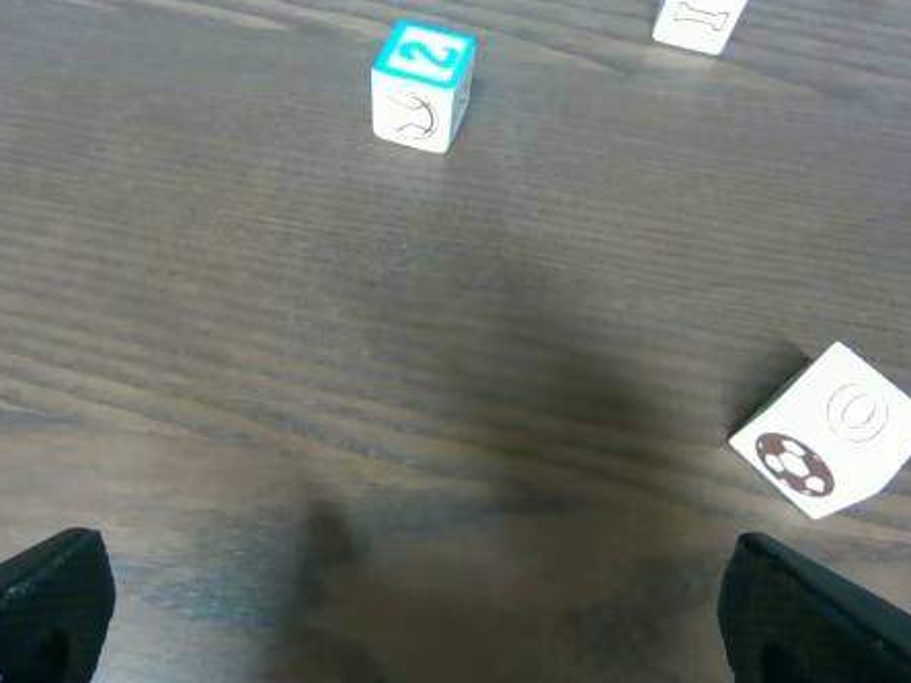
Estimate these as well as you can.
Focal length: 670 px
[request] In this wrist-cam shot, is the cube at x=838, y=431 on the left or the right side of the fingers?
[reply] right
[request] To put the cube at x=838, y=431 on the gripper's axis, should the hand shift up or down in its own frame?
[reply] down
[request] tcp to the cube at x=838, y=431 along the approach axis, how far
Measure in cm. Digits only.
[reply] 6.7
